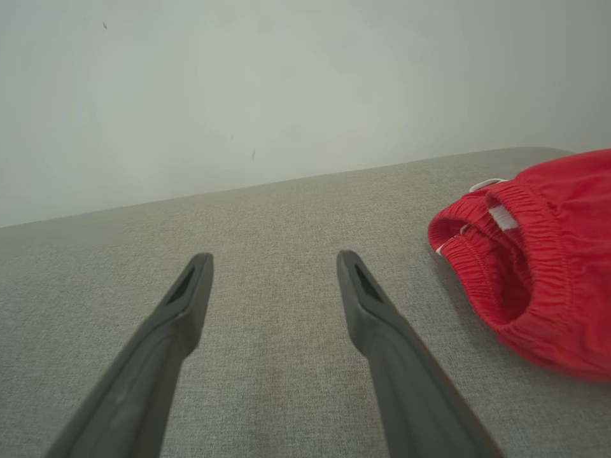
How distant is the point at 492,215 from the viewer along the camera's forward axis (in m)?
0.184

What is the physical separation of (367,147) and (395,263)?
356 millimetres

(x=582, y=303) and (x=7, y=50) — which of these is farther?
(x=7, y=50)

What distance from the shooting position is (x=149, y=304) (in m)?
0.229

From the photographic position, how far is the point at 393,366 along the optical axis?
0.226 feet

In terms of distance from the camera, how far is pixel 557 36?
0.468 m

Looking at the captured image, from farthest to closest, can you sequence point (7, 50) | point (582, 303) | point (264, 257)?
point (7, 50)
point (264, 257)
point (582, 303)

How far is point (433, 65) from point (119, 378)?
55.8cm

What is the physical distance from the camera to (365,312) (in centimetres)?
8.3

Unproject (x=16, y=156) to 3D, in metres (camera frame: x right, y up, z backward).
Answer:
(-0.546, 0.139, -0.555)

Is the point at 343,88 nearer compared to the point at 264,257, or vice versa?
the point at 264,257

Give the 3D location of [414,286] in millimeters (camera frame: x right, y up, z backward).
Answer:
(73, -39, -213)

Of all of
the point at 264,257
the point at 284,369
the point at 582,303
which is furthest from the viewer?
the point at 264,257

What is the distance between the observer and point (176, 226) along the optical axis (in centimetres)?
33.3

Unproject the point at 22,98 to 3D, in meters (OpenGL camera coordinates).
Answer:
(-0.486, 0.226, -0.511)

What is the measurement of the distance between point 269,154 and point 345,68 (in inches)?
7.05

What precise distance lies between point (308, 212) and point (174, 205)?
190mm

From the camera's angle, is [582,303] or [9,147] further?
[9,147]

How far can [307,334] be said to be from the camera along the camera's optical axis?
0.191 m

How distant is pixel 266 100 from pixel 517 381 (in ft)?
1.605

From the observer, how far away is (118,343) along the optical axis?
201 mm

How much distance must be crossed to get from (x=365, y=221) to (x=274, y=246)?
85 millimetres

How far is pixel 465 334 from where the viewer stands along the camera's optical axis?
7.08 inches
